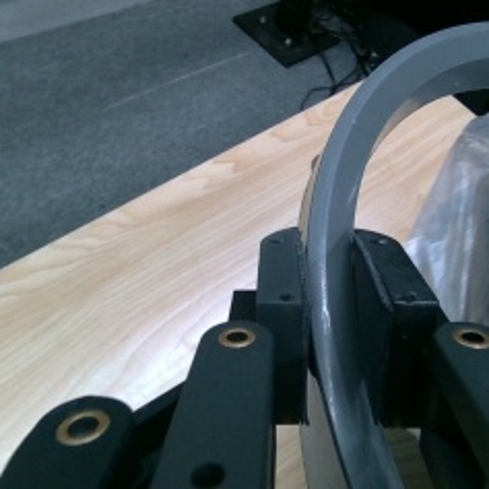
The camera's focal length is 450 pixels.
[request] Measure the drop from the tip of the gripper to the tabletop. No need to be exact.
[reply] approx. 278 millimeters
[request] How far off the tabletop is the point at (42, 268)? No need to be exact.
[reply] approx. 0 millimeters
